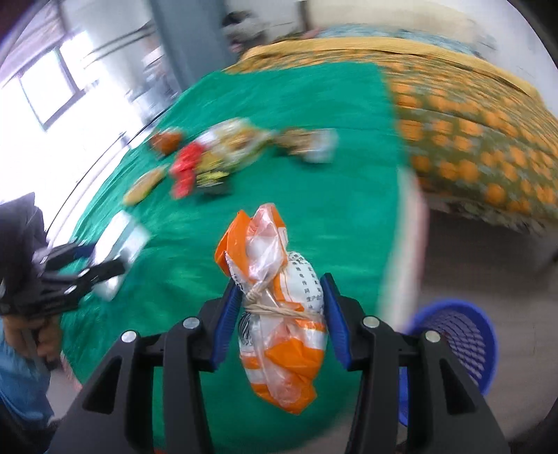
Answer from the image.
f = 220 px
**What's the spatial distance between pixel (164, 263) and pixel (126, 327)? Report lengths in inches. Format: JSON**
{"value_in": 3.5}

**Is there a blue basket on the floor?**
Yes, there is.

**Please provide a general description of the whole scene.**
A gripper with two dark fingers holds a tied orange and white package above a table covered with a green cloth. Several other items lie toward the far end of the table, and a second gripper is visible at the left. A bed with a patterned cover stands in the background, and a blue basket rests on the floor to the right.

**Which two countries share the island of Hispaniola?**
Haiti and the Dominican Republic share the island of Hispaniola.

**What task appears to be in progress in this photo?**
Picking up packaged items from a table.

